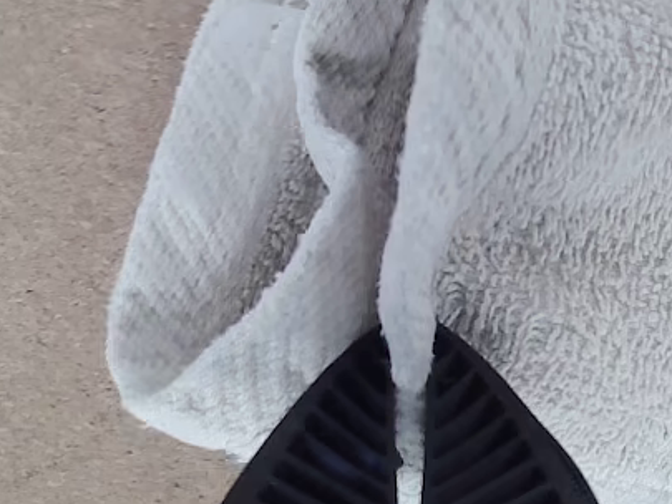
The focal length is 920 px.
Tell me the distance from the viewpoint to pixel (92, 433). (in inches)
The camera is 7.0 in from pixel (92, 433).
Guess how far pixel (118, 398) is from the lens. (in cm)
Roughly 17.7 cm from the viewpoint.
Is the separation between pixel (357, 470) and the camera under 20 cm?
Yes.
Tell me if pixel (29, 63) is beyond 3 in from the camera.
Yes.
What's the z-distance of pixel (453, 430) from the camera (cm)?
Around 12.5 cm.
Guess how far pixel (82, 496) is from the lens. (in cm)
It's about 17.8 cm away.
